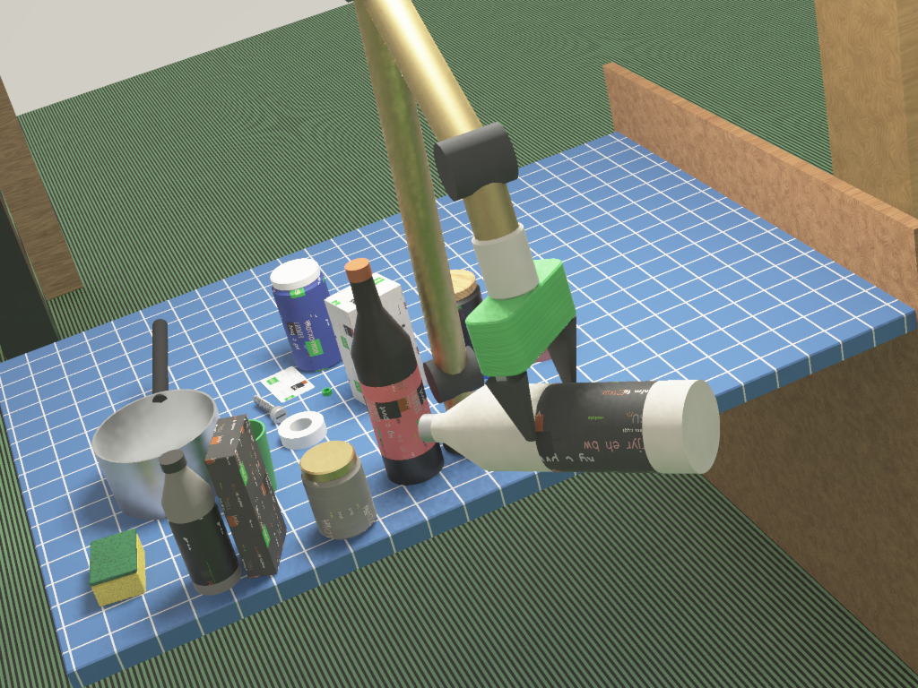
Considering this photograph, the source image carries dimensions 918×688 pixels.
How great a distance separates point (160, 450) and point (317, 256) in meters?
0.573

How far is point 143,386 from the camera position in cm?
228.4

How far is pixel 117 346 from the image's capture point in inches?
95.36

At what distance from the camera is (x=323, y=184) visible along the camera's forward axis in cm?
471.4

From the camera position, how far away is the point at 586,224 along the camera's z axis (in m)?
2.423

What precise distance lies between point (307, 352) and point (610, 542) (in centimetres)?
92.5

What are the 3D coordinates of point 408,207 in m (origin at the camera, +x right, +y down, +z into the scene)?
(-0.058, -0.157, 1.713)

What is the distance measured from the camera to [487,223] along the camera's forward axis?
1377mm

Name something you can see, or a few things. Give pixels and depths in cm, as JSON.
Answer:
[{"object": "bottle", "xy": [390, 383], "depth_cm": 182.2}, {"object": "jar", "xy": [337, 490], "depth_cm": 178.6}]

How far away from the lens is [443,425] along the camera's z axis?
1532mm

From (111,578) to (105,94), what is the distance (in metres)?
4.537

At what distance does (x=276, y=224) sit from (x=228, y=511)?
2840 mm

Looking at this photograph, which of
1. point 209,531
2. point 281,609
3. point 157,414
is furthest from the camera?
point 281,609

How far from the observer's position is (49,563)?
75.89 inches

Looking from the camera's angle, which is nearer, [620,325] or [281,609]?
[620,325]

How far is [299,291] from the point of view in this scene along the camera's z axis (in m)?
2.133

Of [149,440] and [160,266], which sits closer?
[149,440]

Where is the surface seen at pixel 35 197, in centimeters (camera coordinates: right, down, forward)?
(-121.0, -41.9, 427.5)
